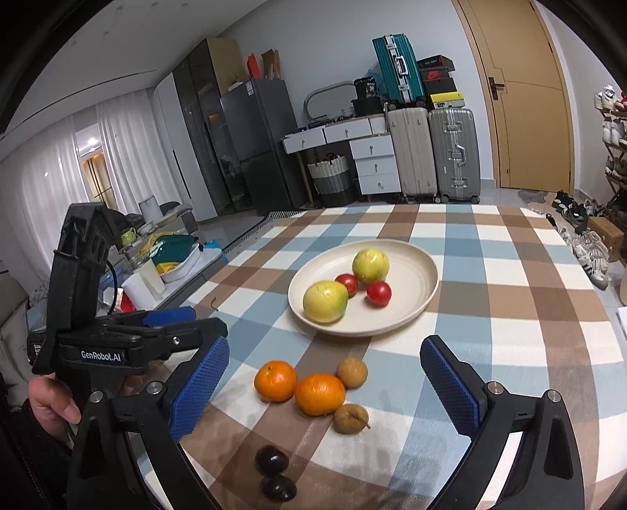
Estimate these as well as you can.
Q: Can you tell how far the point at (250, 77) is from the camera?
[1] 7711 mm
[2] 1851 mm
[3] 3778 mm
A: 2
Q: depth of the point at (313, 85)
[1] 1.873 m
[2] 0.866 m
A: 1
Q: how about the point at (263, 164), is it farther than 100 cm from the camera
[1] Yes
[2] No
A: 1
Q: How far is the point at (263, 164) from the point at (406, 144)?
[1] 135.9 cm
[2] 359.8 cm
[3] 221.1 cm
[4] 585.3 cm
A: 1
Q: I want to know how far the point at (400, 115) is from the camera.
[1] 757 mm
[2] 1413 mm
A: 2
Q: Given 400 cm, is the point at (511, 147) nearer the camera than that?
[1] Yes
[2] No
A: 1
